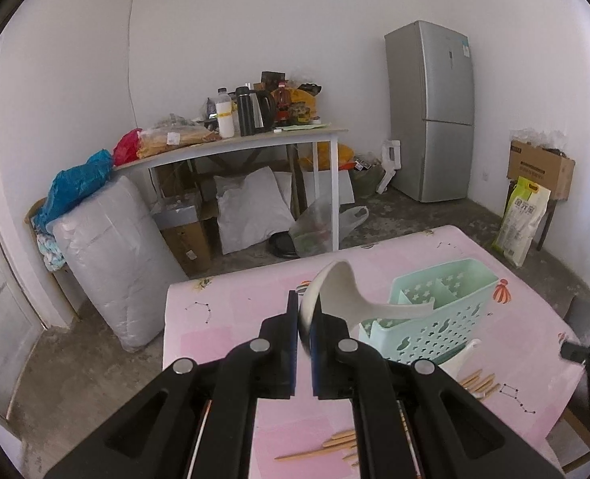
[request] Straight-line distance, the cluttered side table near (243, 139) to the fridge near (431, 111)?
1) 0.6 metres
2) 0.9 metres
3) 0.3 metres
4) 1.5 metres
[reply] 4
[request] Farther one, the fridge near (431, 111) or the cluttered side table near (243, 139)?
1) the fridge
2) the cluttered side table
[reply] 1
[request] The spot at pixel (309, 37) vs the spot at pixel (306, 273): is the first one farther from the camera?
1) No
2) Yes
[reply] 2
